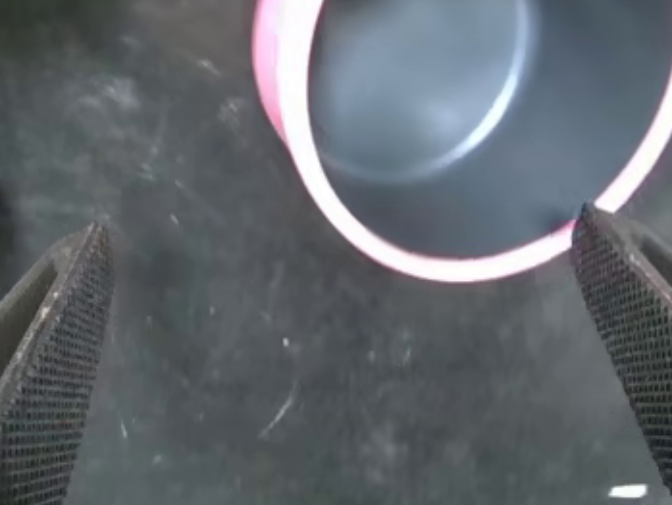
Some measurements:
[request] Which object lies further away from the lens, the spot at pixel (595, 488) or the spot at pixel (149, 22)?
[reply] the spot at pixel (595, 488)
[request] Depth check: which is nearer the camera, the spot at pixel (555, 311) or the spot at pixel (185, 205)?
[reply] the spot at pixel (185, 205)
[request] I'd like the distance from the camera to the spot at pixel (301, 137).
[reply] 0.115 metres
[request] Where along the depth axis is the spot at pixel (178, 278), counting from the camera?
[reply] 0.178 metres
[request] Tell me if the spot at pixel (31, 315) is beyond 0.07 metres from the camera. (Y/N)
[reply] Y
